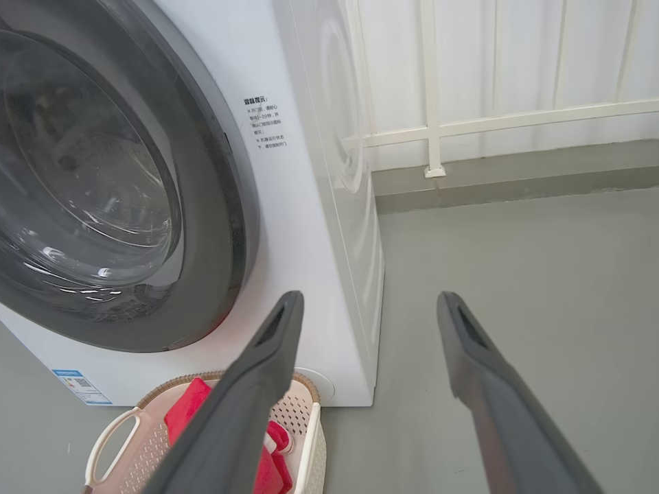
- How far would I have to move to get from the point at (429, 115) to the point at (245, 160) in a straight line?
A) 17.6in B) 35.3in
- B)
- Find the real distance, not the image one, between the point at (169, 286) and the point at (628, 112).
A) 53.0in B) 89.9in C) 152.4in D) 258.4in
- A)
- Find the distance between the point at (169, 286) and the camera.
A) 55.9in B) 16.9in C) 30.7in
- B)
- How far does the camera sit from the point at (245, 160)?
A) 1.6in B) 3.3in C) 6.7in D) 13.5in
- D)
- How far away does the point at (415, 433) sit from the point where this was shot?
A) 31.4in B) 20.2in
- B)
- The point at (623, 336) and the point at (516, 123): how much farther off is the second one?
A) 19.2in B) 35.1in
- A)
- Please tell me the depth of the point at (628, 112) as seen from the camera.
A) 37.5in B) 7.8in C) 13.1in D) 22.2in
- A)
- How far does the camera sit from the point at (429, 115)?
A) 41.8in B) 73.2in
- A)
